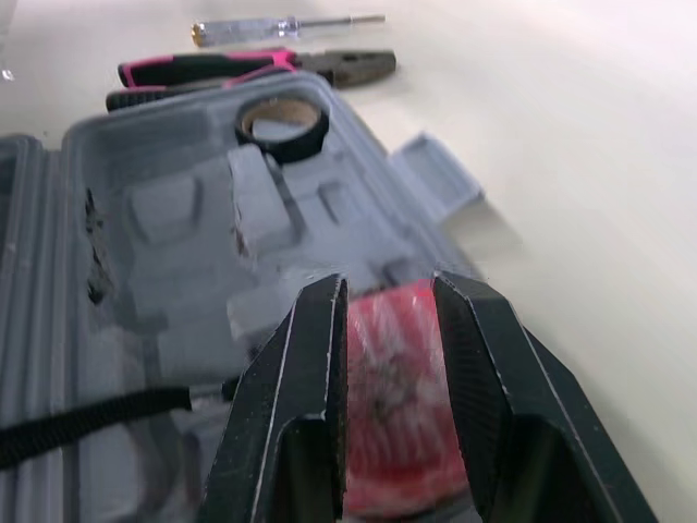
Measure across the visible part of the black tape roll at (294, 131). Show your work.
Actual size: about 4.1 cm
Opposite edges: (235, 131), (327, 131)
Size in pixels = 327 - 235 = 92 px
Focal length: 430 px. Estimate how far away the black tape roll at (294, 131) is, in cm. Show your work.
Distance from the camera = focal length * actual size / size in pixels = 430 * 4.1 / 92 = 19.2 cm
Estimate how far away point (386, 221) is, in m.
0.156
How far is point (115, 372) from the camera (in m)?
0.114
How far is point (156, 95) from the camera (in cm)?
20.3
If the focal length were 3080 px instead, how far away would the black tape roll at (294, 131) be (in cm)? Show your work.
Distance from the camera = focal length * actual size / size in pixels = 3080 * 4.1 / 92 = 137.3 cm
